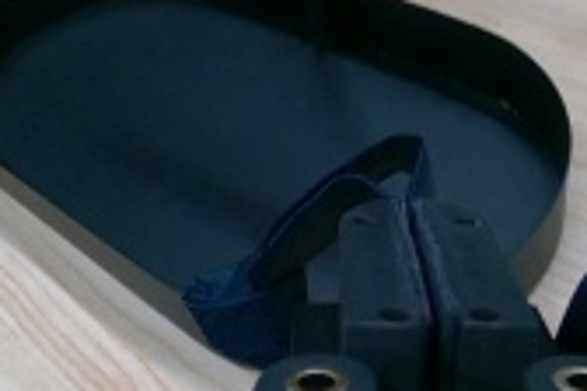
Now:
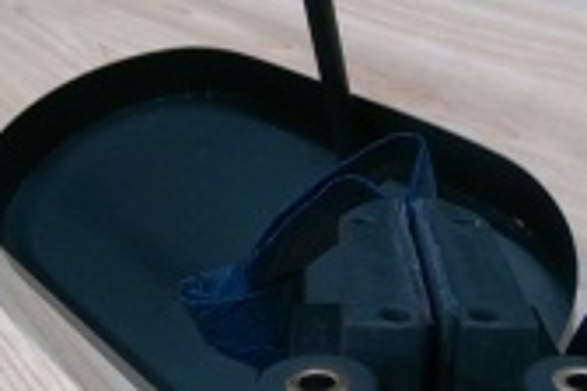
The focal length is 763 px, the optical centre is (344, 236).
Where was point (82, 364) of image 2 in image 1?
[53, 256]
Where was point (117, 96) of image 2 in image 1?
out of view
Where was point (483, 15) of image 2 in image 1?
out of view
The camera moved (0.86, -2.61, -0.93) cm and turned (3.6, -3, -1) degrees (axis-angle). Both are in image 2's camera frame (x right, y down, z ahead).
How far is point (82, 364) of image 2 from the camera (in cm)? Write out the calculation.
Match in image 1: (53, 256)
Lens distortion: small
With the camera's turn undone = (53, 256) rotated by (-3.6, 3, 1) degrees = (96, 299)
Shift in y = 299 - 364 = -65 px
Pixels from centre = 299 - 236 = 63 px
Depth = (focal length * move down - pixels from centre * move ahead) / shift = (763 * (-2.61) - 63 * (-0.93)) / (-65) = (-1991.43 - (-58.59)) / (-65) = -1932.84 / (-65) = 29.7 cm
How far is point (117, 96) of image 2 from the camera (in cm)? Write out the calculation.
Match in image 1: out of view, so can't triangulate
Depth by eye: about 41.6 cm
